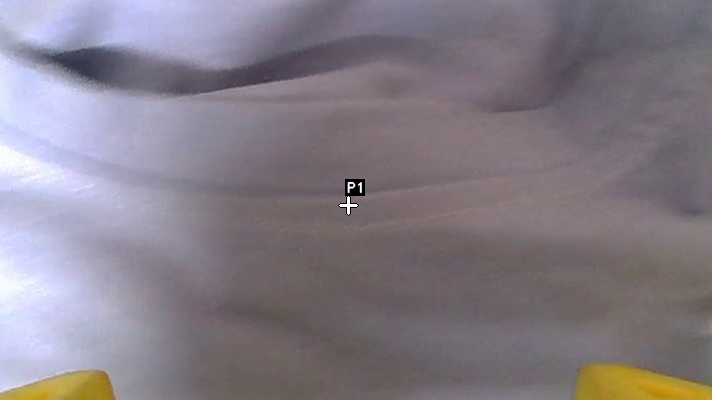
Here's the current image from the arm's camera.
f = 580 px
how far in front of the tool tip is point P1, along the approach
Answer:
23 millimeters.
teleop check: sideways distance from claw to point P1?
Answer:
1 millimeter to the right.
